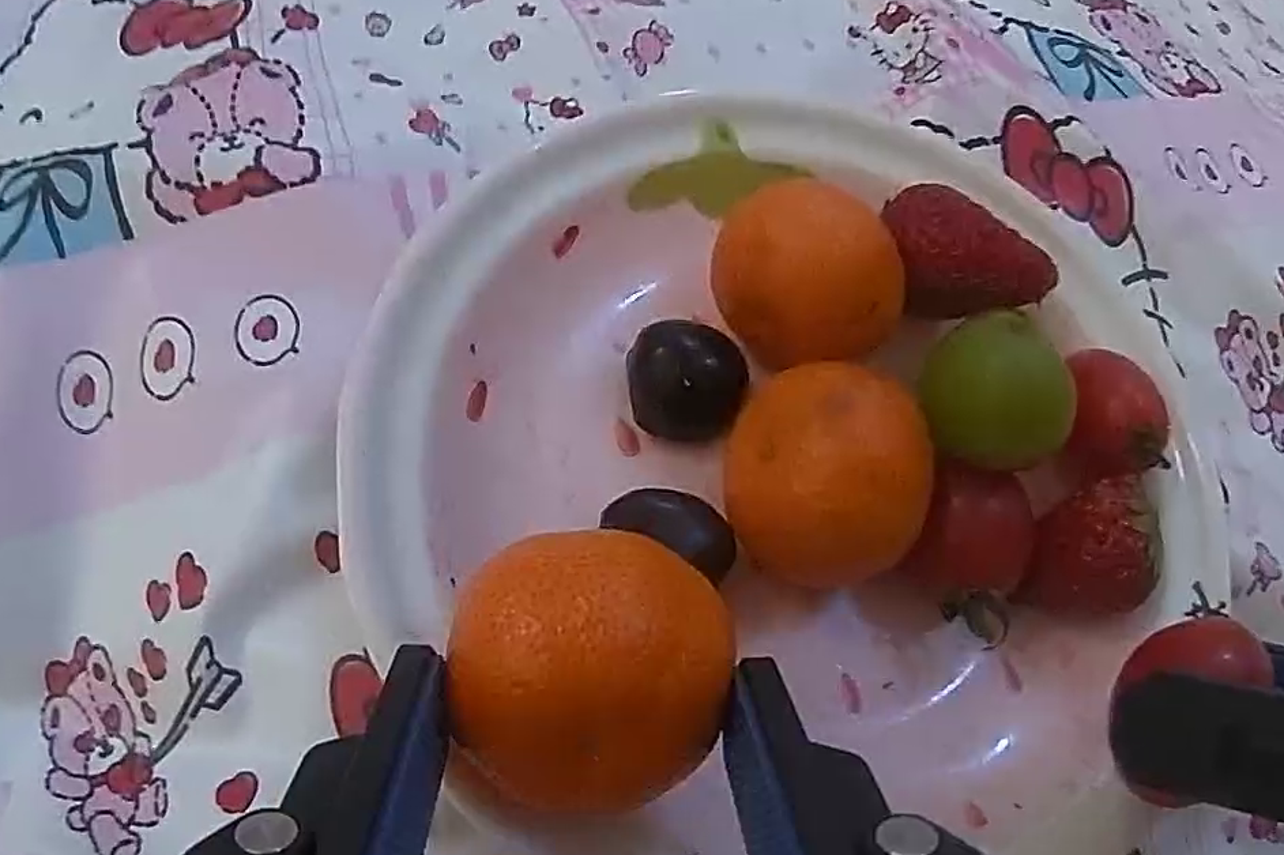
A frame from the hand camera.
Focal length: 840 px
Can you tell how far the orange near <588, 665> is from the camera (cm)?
It's 10.7 centimetres away.
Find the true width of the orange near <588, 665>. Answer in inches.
It measures about 1.6 inches.
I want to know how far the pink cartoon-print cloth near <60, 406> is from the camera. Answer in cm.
It's 15.7 centimetres away.
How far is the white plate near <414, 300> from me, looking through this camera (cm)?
It's 16.5 centimetres away.
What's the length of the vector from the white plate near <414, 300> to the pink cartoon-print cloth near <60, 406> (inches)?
My estimate is 3.3 inches.
